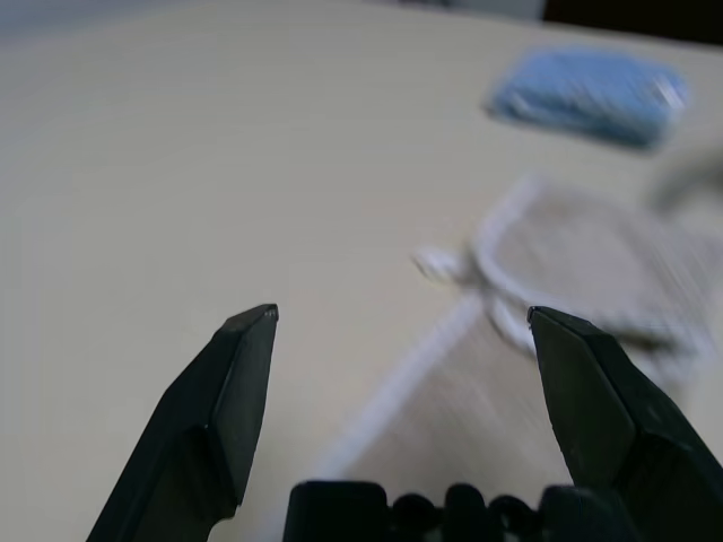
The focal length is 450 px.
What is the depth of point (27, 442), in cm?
22.2
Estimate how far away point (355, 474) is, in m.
0.202
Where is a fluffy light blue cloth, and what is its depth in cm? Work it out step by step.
Location: (624, 98)
Opposite edges: (510, 75), (682, 111)
Apparent size = √((682 - 510)² + (111 - 75)²) = 176 px
Physical size ≈ 15.7 cm
Depth = focal length · physical size / apparent size = 450 · 15.7 / 176 = 40.1 cm
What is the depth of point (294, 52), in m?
0.652
